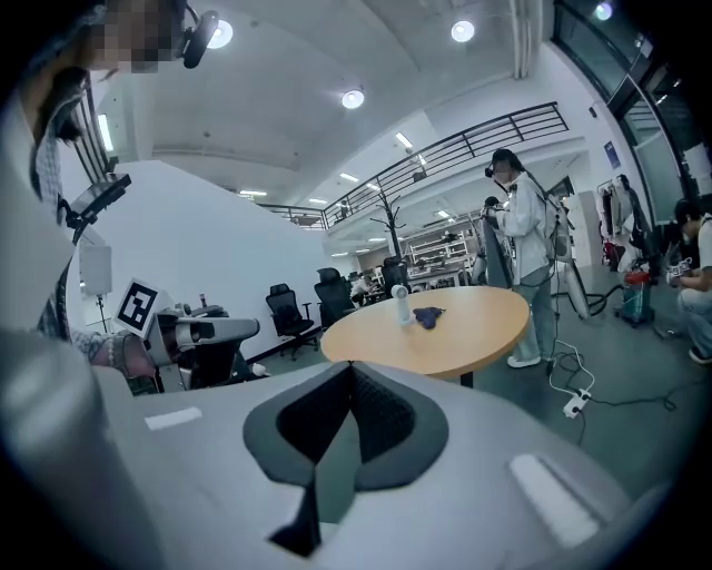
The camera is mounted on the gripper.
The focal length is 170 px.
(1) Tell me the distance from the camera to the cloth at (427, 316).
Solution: approx. 0.60 m
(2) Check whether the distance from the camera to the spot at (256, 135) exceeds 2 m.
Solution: yep
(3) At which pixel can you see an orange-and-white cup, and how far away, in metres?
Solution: not visible
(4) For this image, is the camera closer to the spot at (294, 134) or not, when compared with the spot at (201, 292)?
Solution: nope
